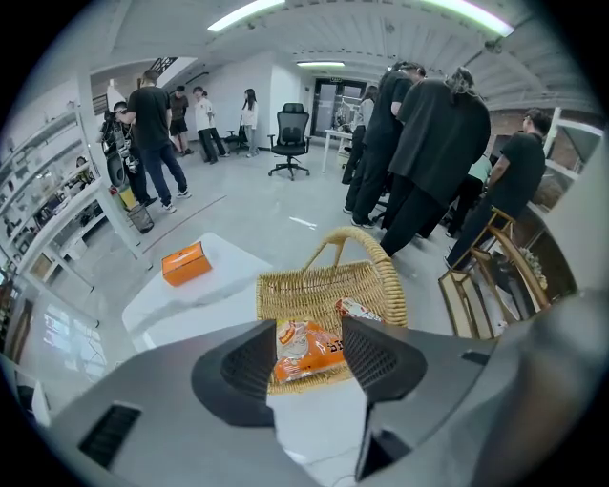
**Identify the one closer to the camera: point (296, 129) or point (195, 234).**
point (195, 234)

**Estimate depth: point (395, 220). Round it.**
0.9m

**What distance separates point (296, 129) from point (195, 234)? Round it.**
2.1m

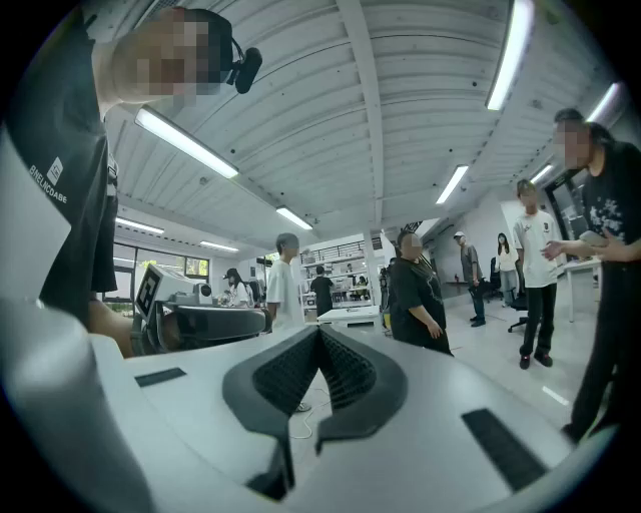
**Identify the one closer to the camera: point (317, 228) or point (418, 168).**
point (418, 168)

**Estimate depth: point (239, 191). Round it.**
2.3m

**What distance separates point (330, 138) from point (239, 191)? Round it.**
1.7m

